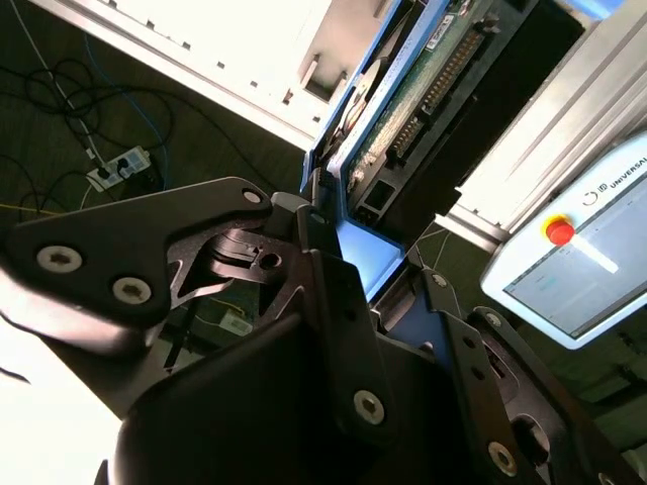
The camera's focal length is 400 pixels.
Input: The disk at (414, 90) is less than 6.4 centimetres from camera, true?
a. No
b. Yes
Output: a.
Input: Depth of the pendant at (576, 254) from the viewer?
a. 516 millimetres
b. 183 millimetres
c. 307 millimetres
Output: a.
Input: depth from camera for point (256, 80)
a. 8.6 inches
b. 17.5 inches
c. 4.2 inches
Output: b.
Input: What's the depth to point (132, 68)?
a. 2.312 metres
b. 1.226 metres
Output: b.
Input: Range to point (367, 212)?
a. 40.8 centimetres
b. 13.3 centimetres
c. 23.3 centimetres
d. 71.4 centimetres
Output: b.
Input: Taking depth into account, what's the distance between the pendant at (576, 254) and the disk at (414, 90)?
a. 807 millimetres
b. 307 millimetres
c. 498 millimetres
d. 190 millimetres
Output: c.
